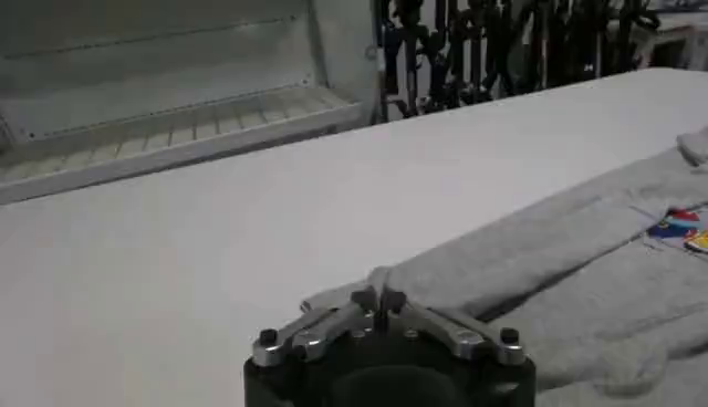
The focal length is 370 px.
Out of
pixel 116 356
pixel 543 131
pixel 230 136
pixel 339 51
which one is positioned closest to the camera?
pixel 116 356

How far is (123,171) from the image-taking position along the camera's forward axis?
32.17 inches

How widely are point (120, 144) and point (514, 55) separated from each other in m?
1.37

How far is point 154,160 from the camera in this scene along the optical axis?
2.736 ft

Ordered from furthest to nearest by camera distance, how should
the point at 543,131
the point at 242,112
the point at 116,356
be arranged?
the point at 242,112, the point at 543,131, the point at 116,356

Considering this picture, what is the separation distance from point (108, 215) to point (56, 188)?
1.630 ft

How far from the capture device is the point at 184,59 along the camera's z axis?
3.586 feet

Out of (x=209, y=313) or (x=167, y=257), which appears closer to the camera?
(x=209, y=313)

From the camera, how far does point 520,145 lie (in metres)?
0.48

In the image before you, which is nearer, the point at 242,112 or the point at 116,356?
the point at 116,356

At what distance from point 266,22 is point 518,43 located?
0.94m

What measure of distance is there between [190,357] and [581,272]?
282mm

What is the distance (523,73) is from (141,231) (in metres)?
1.45

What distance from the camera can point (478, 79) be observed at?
4.062ft

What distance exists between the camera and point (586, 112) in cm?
56.6

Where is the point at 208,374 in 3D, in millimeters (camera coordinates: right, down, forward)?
(-92, 104, 227)

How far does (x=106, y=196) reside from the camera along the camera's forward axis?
1.589 feet

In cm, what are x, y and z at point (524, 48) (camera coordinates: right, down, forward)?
(64.9, -61.3, 138.7)

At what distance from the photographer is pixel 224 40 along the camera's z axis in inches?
43.81

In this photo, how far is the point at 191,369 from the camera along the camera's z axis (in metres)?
0.23

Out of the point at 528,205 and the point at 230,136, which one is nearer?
the point at 528,205

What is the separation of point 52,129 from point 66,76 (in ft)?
0.52

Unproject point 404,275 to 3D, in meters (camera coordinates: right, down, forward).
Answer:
(0.037, 0.050, 0.272)
